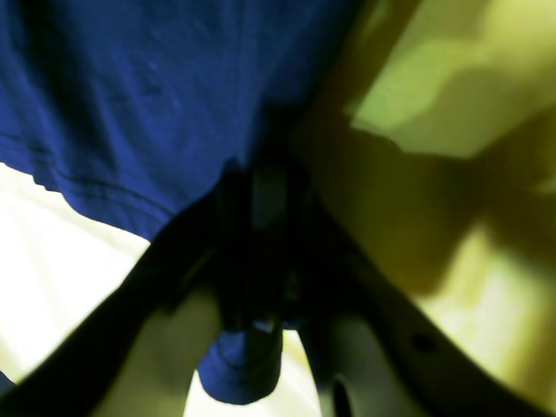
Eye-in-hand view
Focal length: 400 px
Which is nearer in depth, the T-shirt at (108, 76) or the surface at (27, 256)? the T-shirt at (108, 76)
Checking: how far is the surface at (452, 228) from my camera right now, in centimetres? approx. 10.4 centimetres
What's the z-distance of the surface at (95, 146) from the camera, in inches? approx. 6.0 inches
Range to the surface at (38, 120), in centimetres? approx. 17.2 centimetres
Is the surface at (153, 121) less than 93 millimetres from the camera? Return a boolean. false
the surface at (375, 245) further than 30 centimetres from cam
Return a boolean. false
